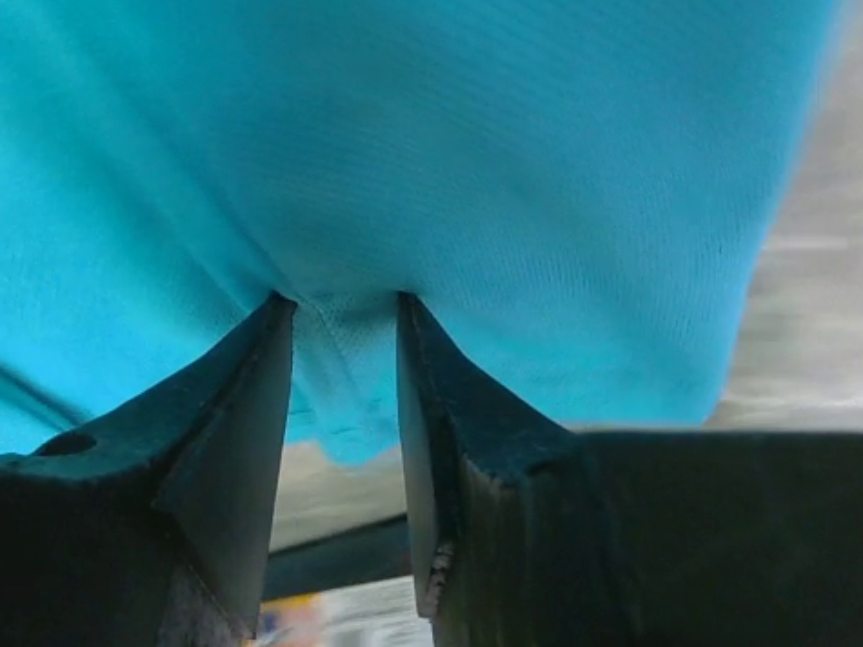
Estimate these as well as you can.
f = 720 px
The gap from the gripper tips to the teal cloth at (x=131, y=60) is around 70 mm.
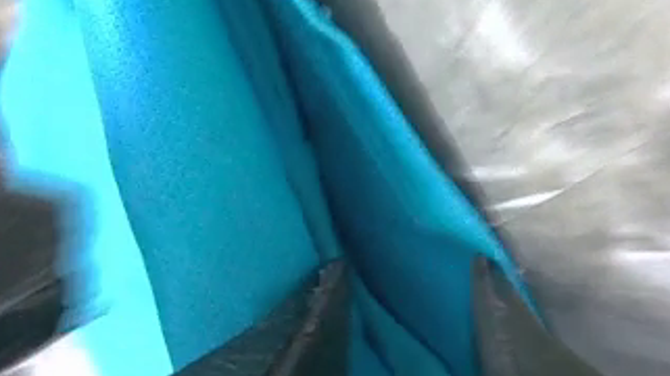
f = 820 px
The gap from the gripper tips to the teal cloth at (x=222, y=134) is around 42 mm.
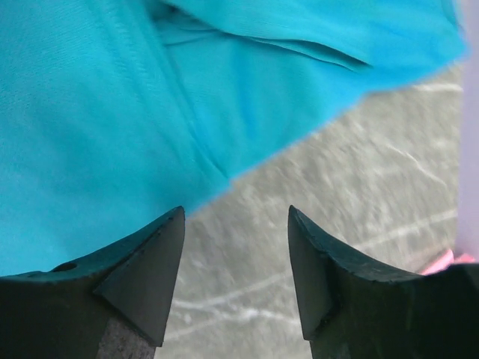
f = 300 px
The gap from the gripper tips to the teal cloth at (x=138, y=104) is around 78 mm.
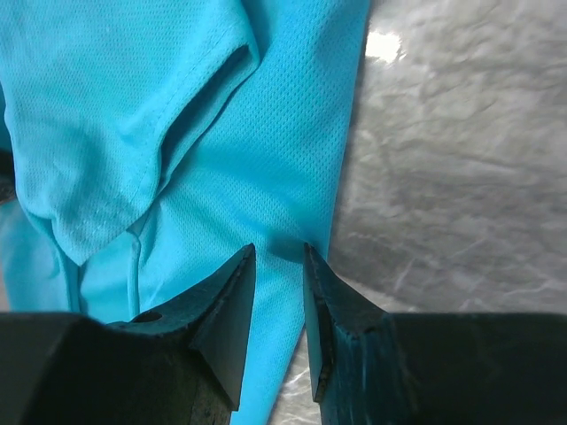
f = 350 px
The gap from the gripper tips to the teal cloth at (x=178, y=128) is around 67 mm.
